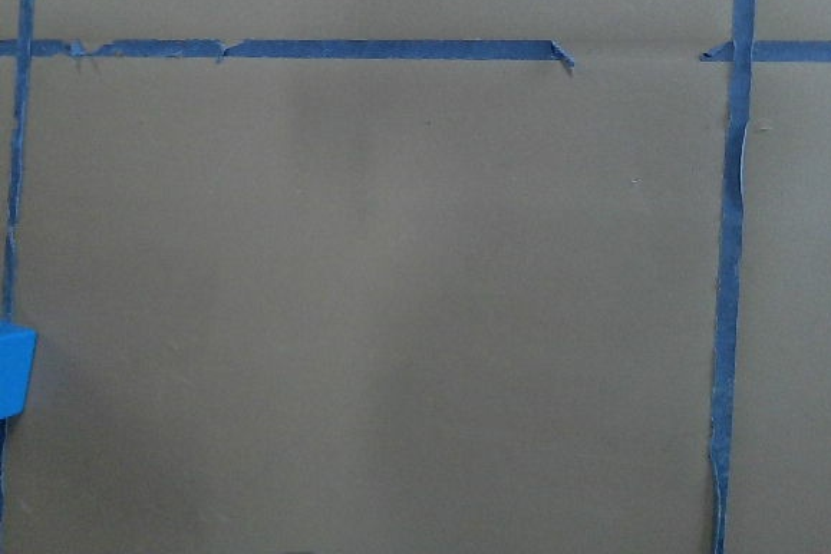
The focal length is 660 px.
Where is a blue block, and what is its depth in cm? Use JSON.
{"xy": [13, 371], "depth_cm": 36.8}
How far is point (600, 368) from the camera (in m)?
0.324
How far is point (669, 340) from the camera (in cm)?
31.9
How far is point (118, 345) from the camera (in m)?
0.371
